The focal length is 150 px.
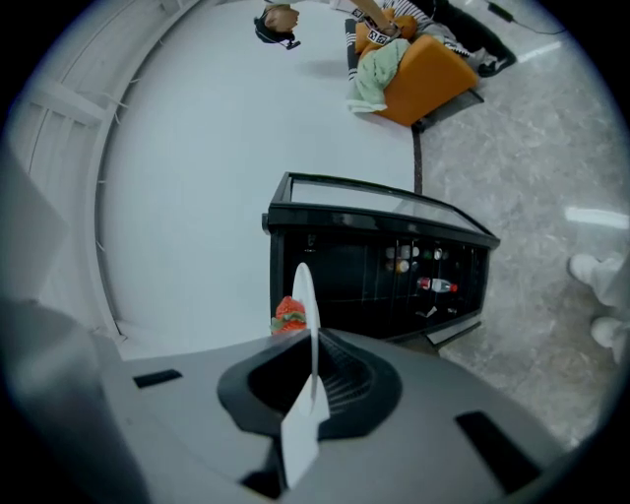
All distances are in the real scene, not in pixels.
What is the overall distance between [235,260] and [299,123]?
932 millimetres

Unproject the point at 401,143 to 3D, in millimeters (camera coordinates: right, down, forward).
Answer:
(648, -837, 894)

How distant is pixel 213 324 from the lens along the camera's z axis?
0.844m

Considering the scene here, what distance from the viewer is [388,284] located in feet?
2.323

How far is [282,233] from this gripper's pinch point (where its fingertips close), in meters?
0.270

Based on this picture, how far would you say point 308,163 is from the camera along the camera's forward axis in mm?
809

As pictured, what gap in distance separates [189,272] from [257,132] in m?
0.959

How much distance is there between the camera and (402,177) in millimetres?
935

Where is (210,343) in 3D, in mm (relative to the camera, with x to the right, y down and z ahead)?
(-780, 666, 856)

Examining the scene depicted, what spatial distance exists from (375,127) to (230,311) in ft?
5.308

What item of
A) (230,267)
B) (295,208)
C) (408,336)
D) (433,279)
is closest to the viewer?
(295,208)

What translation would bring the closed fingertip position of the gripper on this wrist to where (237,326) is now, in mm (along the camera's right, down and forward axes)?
(-525, 447, 772)

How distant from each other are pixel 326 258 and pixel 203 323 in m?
0.968

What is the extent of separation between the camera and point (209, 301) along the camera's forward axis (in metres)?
0.819

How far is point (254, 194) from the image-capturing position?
78.0 cm

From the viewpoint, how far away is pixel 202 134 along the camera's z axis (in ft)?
2.113

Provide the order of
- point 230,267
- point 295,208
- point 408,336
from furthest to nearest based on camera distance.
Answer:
point 230,267 → point 408,336 → point 295,208

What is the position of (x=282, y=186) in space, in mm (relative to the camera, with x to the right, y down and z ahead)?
(-104, -200, 423)

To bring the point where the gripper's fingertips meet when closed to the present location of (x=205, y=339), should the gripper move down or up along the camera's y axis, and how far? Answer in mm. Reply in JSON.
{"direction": "down", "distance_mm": 579}

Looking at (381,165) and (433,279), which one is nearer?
(433,279)

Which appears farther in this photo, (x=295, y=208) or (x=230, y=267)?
(x=230, y=267)

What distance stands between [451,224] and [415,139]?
1068 mm

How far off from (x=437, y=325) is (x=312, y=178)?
763 millimetres

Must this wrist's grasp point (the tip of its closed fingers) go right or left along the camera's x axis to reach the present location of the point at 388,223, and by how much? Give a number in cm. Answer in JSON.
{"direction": "right", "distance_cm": 18.3}

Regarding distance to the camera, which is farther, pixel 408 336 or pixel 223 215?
pixel 223 215

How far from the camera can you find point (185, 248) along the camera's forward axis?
2.438 feet

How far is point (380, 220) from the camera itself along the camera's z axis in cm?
33.4
